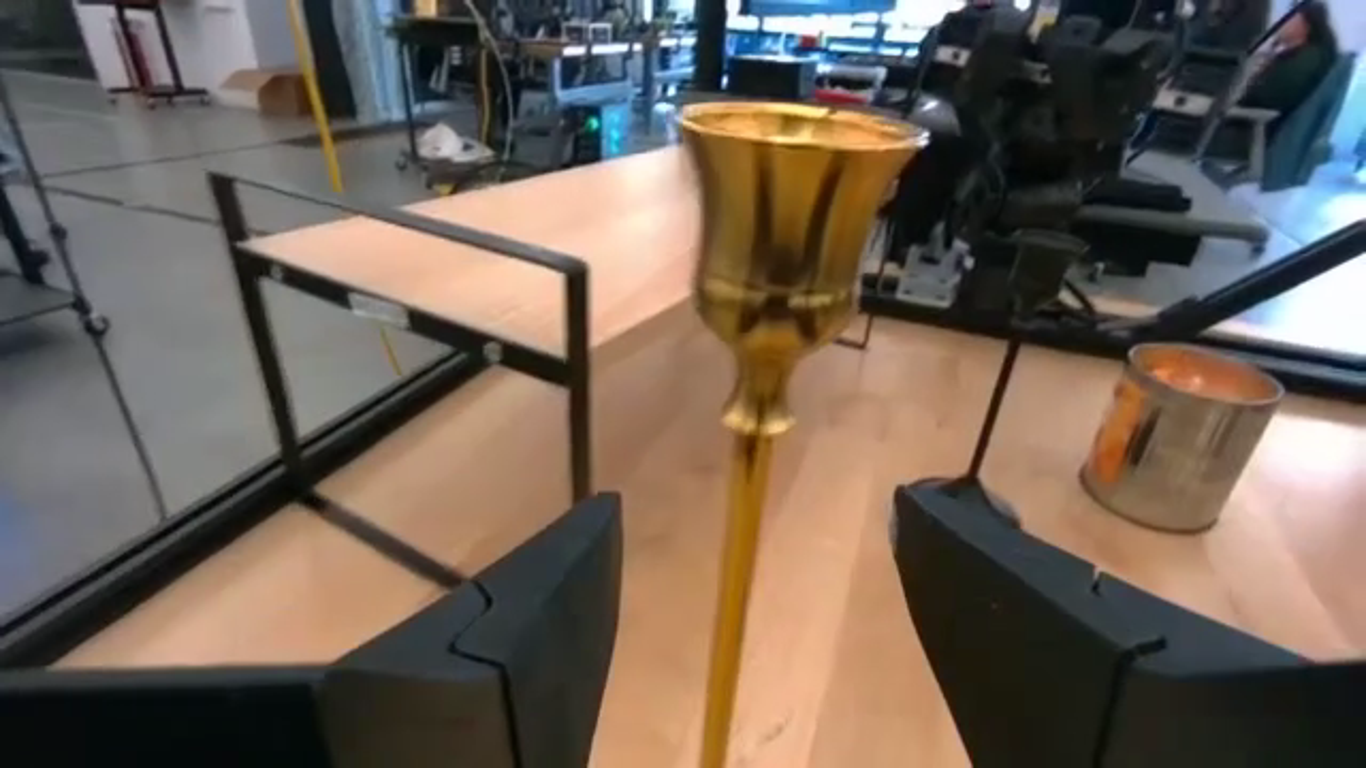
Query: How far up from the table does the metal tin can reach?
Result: approximately 8.6 cm
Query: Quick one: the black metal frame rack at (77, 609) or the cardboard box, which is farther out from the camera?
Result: the cardboard box
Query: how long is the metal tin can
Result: approximately 11.4 cm
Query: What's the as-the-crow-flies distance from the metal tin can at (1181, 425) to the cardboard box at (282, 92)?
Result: approximately 608.7 cm
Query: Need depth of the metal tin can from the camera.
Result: approximately 38.1 cm
